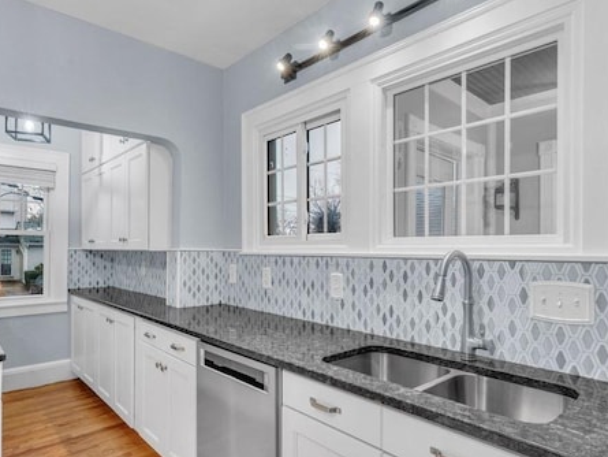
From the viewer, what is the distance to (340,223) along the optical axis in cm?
224

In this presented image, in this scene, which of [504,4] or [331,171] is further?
[331,171]

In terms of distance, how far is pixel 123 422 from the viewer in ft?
9.66

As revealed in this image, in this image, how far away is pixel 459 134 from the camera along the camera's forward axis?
1826mm

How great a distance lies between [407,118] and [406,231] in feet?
1.74

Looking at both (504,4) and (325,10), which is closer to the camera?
(504,4)

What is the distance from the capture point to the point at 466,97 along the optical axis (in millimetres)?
1808

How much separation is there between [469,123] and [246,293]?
5.55 feet

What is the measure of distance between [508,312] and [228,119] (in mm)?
2186

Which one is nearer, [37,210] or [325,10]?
[325,10]

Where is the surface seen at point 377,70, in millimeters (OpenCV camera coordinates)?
(336, -729, 2001)

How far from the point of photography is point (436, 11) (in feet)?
5.95

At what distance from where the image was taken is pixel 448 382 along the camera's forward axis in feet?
5.09

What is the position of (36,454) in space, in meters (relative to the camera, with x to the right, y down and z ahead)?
(-1.69, 1.43, 2.45)

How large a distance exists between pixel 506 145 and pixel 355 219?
0.71 meters

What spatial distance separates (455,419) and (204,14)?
232cm

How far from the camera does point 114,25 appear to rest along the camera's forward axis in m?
2.42

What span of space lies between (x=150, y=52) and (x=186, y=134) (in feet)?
1.77

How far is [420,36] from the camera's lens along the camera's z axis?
72.3 inches

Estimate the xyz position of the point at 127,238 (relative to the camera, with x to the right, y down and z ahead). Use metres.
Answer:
(-1.41, 0.08, 3.23)

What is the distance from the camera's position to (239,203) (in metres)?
2.84

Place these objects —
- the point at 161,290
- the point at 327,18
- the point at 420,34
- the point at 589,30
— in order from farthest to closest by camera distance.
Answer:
the point at 161,290
the point at 327,18
the point at 420,34
the point at 589,30

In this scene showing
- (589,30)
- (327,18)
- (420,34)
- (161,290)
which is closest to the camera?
(589,30)
